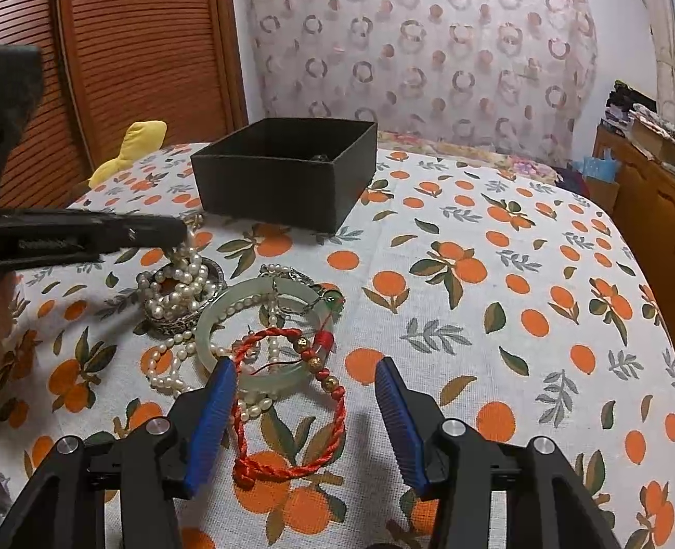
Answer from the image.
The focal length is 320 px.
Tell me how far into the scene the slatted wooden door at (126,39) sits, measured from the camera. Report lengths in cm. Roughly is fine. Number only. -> 63
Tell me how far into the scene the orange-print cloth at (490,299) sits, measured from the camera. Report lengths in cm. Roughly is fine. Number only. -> 19
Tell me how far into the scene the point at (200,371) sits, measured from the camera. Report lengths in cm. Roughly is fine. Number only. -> 15
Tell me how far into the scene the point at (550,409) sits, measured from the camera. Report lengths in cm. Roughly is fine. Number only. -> 13
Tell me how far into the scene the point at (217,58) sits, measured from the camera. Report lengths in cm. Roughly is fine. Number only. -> 106
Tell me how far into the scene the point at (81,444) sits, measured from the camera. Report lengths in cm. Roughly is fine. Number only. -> 5
